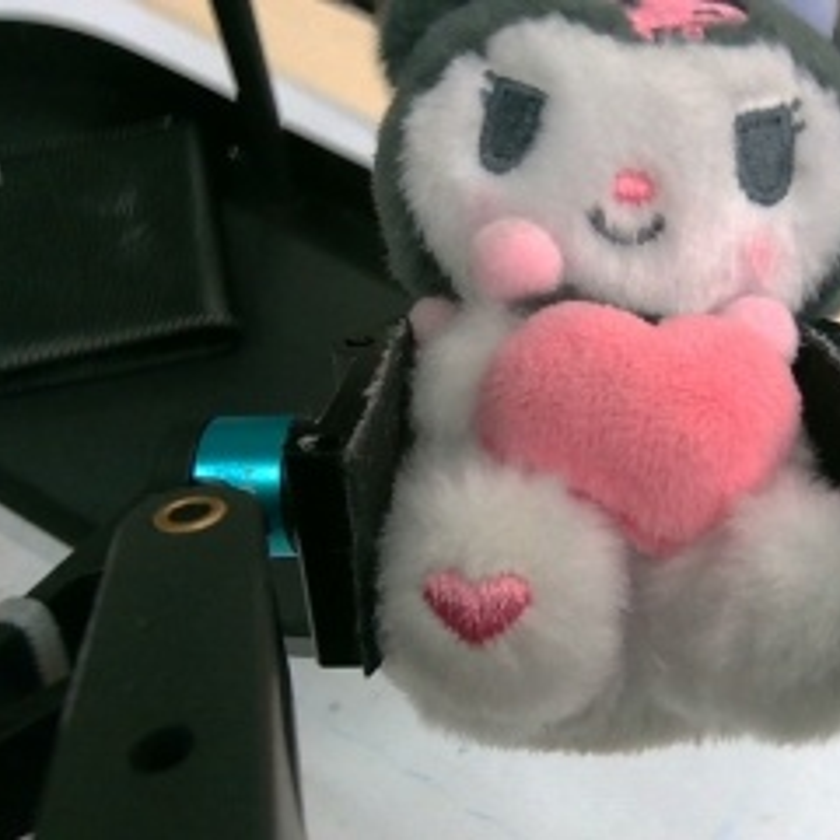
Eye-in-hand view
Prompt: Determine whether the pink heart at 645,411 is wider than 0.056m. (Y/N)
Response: N

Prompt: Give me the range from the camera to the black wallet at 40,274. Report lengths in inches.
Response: 10in

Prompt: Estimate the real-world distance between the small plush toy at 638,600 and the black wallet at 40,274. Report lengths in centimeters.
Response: 24cm

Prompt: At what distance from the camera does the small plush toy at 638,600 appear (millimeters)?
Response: 86mm

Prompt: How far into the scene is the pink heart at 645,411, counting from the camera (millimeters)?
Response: 84mm

